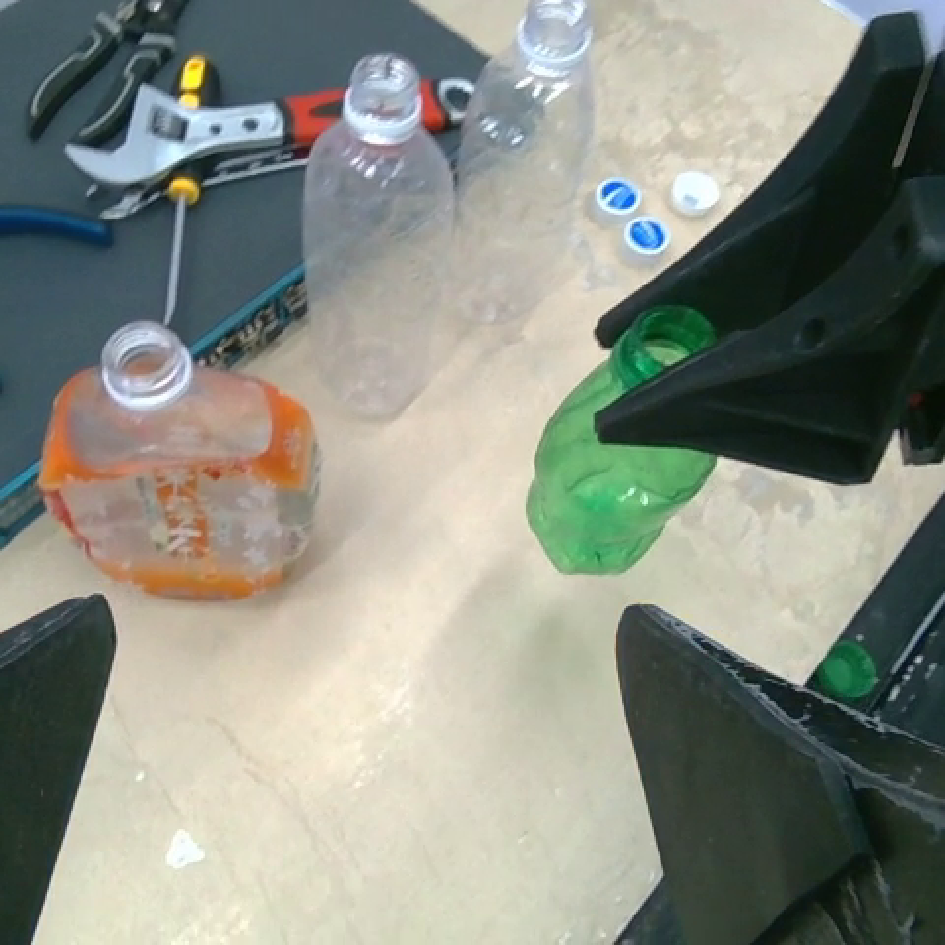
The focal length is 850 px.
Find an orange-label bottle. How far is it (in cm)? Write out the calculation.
Location: (178, 483)
Endpoints: (54, 403), (306, 545)
Apparent size = √((306 - 54)² + (545 - 403)²) = 289 px
True size ≈ 13.0 cm
Depth = focal length × true size / apparent size = 850 × 13.0 / 289 = 38.2 cm
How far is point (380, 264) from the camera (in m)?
0.388
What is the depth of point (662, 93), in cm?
62.7
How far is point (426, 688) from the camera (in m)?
0.446
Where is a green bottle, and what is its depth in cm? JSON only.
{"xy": [611, 483], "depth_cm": 30.7}
